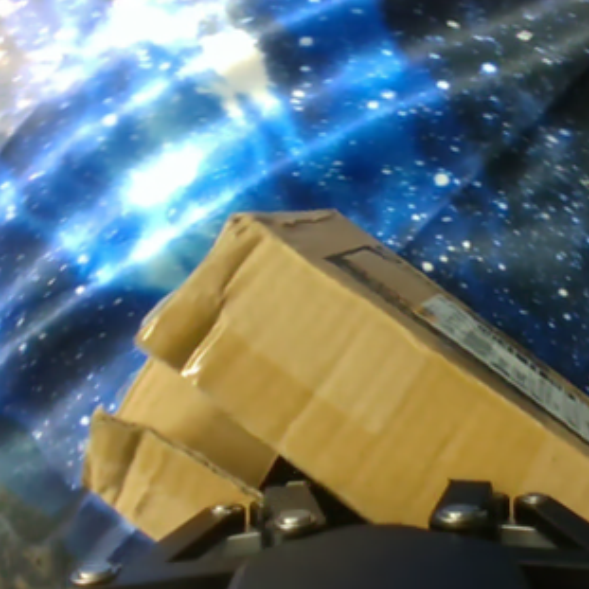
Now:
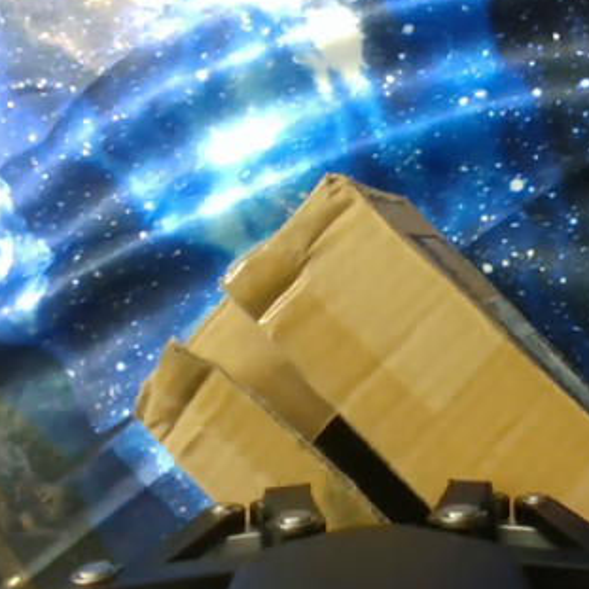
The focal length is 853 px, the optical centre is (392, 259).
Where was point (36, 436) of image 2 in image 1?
[16, 501]
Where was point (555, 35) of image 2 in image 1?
[452, 23]
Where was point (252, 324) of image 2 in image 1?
[178, 377]
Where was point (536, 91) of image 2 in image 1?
[442, 84]
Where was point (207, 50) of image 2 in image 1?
[111, 94]
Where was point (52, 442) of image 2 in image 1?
[31, 504]
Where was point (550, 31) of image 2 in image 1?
[445, 20]
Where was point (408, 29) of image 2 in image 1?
[305, 41]
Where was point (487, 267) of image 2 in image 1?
[427, 266]
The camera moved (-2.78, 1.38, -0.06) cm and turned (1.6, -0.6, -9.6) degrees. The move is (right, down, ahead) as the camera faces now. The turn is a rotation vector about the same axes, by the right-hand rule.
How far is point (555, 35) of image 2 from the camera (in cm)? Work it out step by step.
Match in image 1: (452, 23)
Lens distortion: small
Corrected for the turn = (452, 23) rotated by (-1.6, 0.6, 9.6) degrees = (497, 62)
Shift in x = 497 − 555 = -58 px
Pixels from centre = 497 − 392 = 105 px
Depth = (focal length × move right − pixels from centre × move ahead) ÷ shift = (853 × (-2.78) − 105 × (-0.06)) ÷ (-58) = (-2371.34 − (-6.3)) ÷ (-58) = -2365.04 ÷ (-58) = 40.8 cm
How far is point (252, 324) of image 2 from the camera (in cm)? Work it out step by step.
Match in image 1: (178, 377)
Lens distortion: small
Corrected for the turn = (178, 377) rotated by (-1.6, 0.6, 9.6) degrees = (168, 364)
Shift in x = 168 − 252 = -84 px
Pixels from centre = 168 − 392 = -224 px
Depth = (focal length × move right − pixels from centre × move ahead) ÷ shift = (853 × (-2.78) − (-224) × (-0.06)) ÷ (-84) = (-2371.34 − 13.44) ÷ (-84) = -2384.78 ÷ (-84) = 28.4 cm
